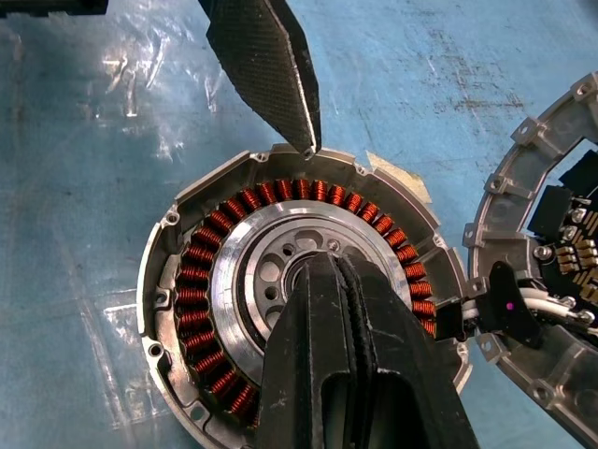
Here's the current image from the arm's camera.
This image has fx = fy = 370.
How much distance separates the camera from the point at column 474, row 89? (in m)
approx. 0.224 meters

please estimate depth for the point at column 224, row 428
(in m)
approx. 0.090 meters

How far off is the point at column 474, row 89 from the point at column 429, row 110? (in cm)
approx. 4.5 centimeters

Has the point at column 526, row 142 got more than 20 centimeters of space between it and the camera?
no

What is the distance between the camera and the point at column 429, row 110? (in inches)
approx. 8.0 inches

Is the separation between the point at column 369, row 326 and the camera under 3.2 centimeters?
no

